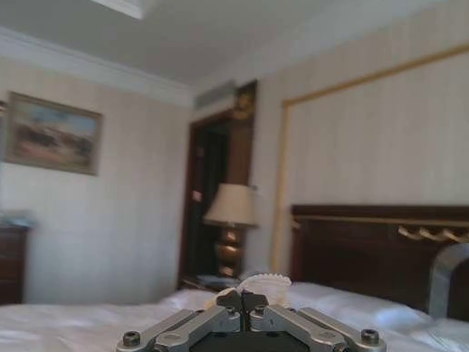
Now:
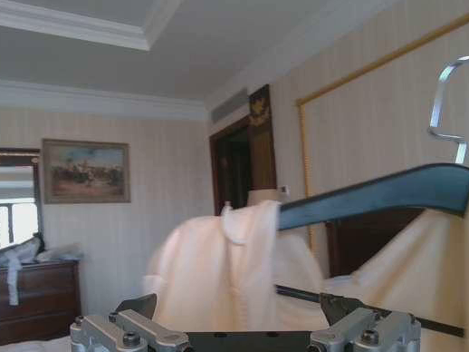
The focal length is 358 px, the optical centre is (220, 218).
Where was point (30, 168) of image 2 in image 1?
out of view
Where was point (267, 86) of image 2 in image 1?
[256, 82]
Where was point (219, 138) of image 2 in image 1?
[199, 126]
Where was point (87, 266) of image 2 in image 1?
[38, 235]
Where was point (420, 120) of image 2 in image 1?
[401, 140]
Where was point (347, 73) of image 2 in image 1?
[337, 82]
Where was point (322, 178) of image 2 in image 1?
[296, 183]
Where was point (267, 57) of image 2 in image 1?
[261, 52]
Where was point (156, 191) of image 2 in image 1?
[125, 169]
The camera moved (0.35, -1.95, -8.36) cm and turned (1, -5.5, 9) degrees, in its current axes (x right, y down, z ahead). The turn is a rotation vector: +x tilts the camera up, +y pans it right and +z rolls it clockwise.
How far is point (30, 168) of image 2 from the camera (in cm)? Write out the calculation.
Match in image 1: out of view, so can't triangulate
Depth by eye ≈ 323.1 cm
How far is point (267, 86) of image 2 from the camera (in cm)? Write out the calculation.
Match in image 1: (256, 82)
Lens distortion: small
With the camera's turn undone = (256, 82) rotated by (-1, 5.5, -9) degrees = (269, 81)
Disparity in y = 81 - 86 = -5 px, too small to triangulate
Depth by eye ≈ 313.0 cm
